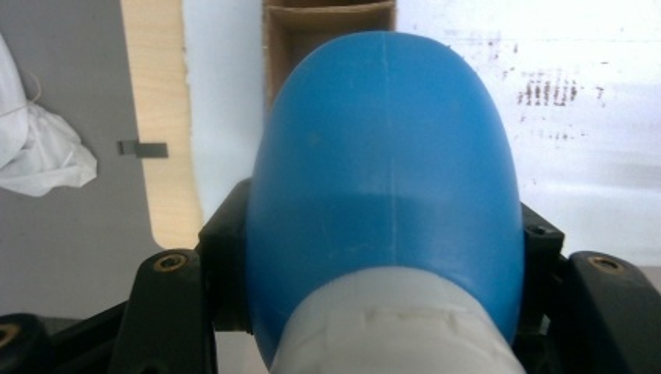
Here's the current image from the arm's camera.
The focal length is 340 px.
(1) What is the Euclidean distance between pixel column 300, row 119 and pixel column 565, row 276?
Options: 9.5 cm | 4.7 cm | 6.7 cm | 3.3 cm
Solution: 6.7 cm
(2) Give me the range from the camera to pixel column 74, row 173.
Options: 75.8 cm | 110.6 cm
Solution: 110.6 cm
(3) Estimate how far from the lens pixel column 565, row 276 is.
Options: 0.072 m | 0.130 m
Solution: 0.072 m
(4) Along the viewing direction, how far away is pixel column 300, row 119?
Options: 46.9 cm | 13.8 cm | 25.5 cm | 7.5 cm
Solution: 7.5 cm
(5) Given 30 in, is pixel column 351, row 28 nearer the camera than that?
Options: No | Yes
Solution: Yes
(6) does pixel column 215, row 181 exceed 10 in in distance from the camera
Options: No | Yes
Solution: Yes
